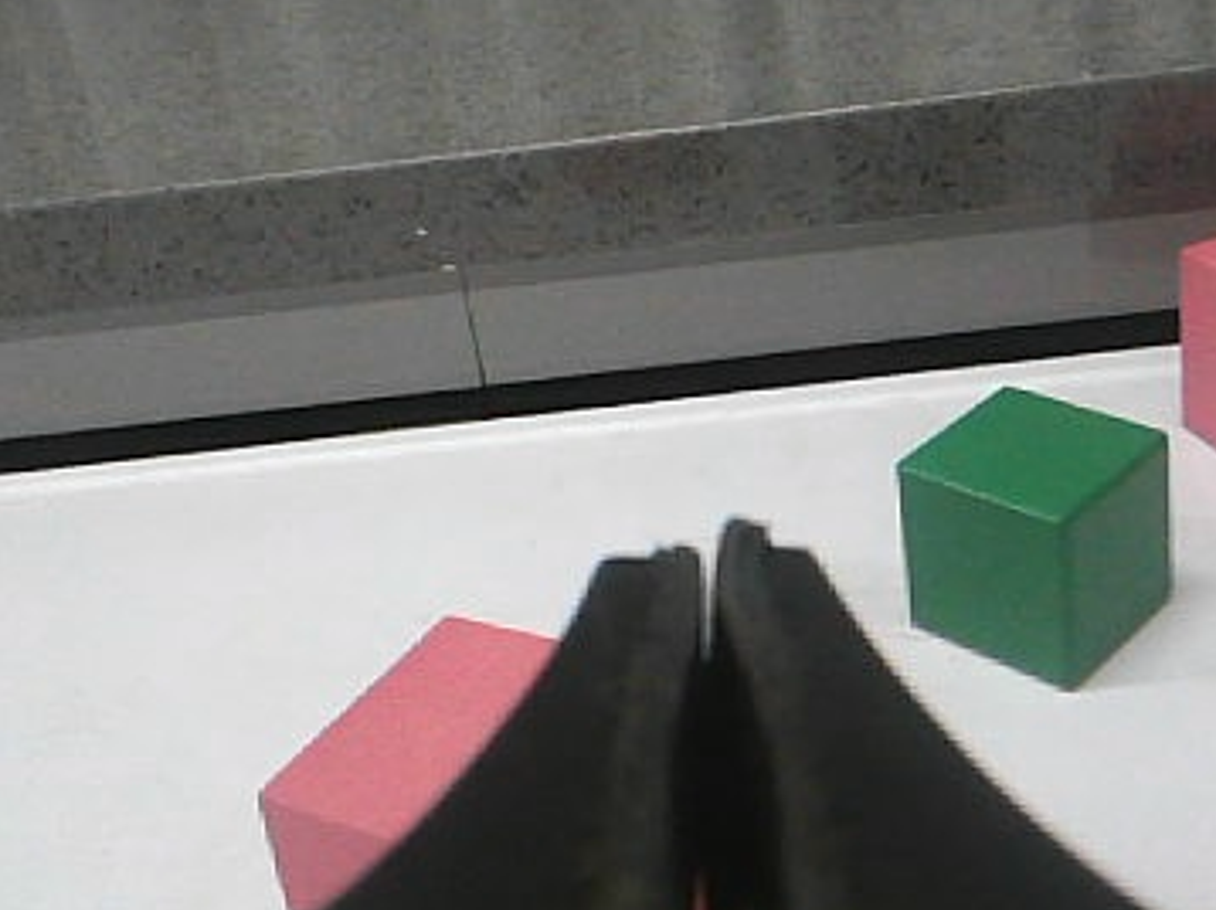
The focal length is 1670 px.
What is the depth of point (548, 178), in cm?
52.1
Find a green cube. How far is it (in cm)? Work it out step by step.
Pixel: (1034, 500)
Edge pixels: (900, 497), (1171, 574)
Span in the image = sqrt((1171 - 900)^2 + (574 - 497)^2) = 282 px
Physical span ≈ 7.1 cm
Distance = focal length * physical span / span in the image = 1670 * 7.1 / 282 = 42.0 cm
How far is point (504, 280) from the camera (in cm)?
54.2
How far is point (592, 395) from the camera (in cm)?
56.7
